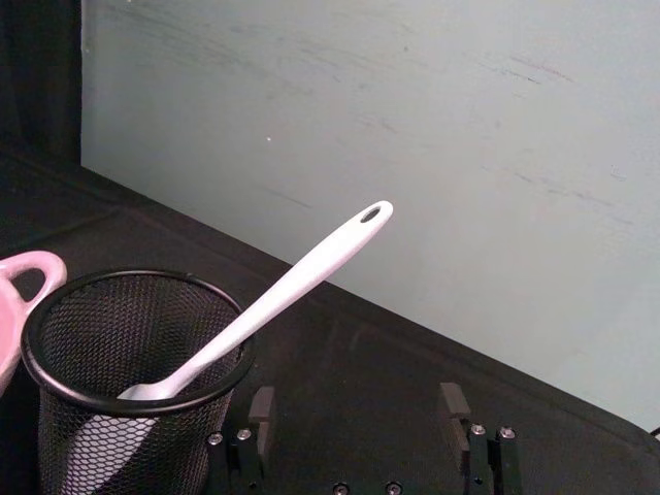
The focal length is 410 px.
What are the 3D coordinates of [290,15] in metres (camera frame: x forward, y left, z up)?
(0.651, 0.063, 0.375)

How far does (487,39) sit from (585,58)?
0.436 ft

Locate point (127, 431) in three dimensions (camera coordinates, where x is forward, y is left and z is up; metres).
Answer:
(0.144, 0.072, -0.066)

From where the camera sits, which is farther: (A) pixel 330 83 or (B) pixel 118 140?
(B) pixel 118 140

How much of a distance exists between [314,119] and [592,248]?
0.497 metres

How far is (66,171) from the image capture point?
46.9 centimetres

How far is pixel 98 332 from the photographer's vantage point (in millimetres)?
189

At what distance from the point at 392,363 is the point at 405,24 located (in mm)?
507

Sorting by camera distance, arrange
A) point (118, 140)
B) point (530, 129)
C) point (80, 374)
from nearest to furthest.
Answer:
point (80, 374), point (530, 129), point (118, 140)

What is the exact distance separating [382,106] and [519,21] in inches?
8.71

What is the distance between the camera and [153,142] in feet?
2.668

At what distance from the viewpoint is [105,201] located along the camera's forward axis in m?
0.438

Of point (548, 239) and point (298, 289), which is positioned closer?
point (298, 289)

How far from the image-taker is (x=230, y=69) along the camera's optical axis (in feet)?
2.336

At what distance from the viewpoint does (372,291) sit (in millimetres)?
781

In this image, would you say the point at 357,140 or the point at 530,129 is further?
the point at 357,140

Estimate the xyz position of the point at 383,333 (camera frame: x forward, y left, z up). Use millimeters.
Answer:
(387, -51, -82)

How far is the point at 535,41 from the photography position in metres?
0.562

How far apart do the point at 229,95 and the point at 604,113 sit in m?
0.597

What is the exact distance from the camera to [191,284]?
205 millimetres

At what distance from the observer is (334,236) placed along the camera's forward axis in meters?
0.169

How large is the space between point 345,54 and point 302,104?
108mm

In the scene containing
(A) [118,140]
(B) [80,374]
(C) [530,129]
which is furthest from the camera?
(A) [118,140]
